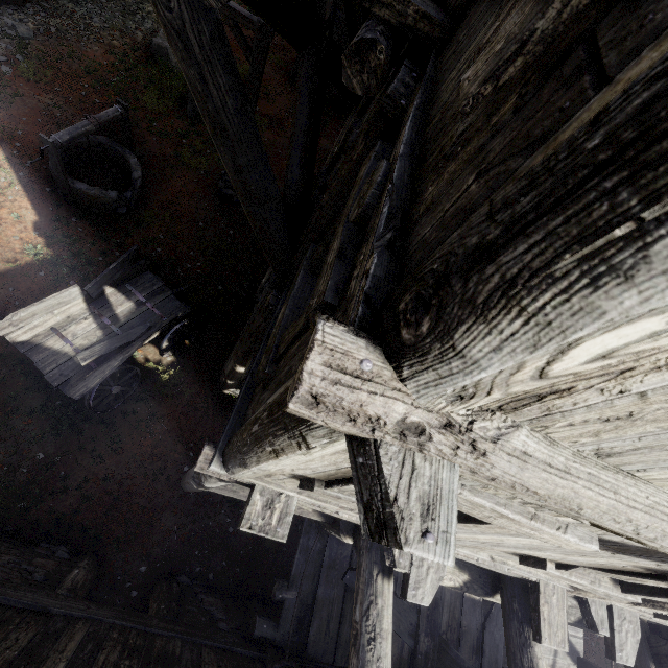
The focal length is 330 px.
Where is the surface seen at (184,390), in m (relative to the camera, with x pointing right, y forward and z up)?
(-3.62, 8.06, -1.37)

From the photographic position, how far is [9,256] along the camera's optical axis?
777 centimetres

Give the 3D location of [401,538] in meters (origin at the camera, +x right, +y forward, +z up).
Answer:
(0.17, 0.85, -0.52)

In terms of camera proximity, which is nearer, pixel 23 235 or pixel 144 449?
pixel 144 449

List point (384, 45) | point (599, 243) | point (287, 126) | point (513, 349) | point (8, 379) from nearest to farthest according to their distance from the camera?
point (599, 243)
point (513, 349)
point (384, 45)
point (8, 379)
point (287, 126)

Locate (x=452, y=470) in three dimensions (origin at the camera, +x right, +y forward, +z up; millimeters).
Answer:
(350, 986, -402)

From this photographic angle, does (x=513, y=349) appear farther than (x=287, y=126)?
No

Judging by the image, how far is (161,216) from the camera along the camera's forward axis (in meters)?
9.46

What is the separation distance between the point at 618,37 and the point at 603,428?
924 millimetres

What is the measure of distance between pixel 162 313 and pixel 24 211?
4317mm

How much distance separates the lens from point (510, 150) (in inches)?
32.2

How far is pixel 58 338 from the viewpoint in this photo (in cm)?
692

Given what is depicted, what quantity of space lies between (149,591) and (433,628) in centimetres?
551

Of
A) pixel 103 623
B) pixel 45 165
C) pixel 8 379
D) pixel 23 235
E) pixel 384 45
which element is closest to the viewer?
pixel 384 45

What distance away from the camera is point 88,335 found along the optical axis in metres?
7.14

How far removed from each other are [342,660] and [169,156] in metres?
12.9

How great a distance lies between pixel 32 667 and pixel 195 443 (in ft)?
15.0

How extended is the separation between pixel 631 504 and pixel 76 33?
16239 millimetres

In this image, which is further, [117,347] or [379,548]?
[117,347]

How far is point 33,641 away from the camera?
3.76 metres

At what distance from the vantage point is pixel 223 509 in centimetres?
755

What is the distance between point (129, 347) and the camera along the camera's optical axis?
7117mm

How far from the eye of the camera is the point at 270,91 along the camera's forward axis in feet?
42.2
